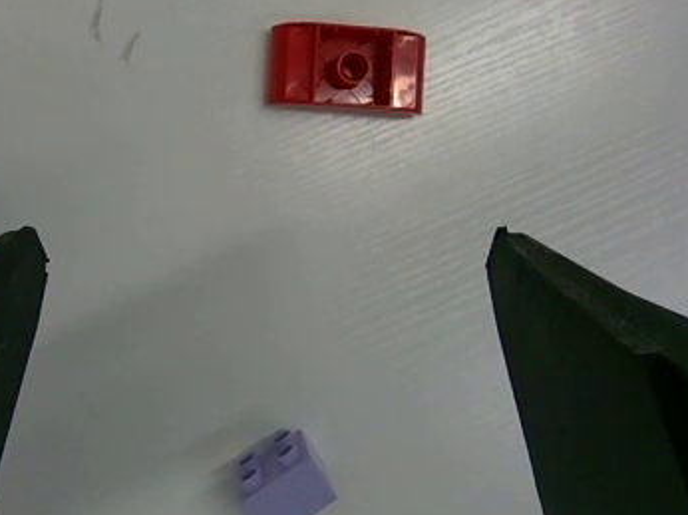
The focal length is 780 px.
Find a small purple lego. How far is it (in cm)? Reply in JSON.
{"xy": [283, 486], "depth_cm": 28.5}
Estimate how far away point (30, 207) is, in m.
0.306
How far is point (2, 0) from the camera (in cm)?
30.7
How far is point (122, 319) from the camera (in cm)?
30.8
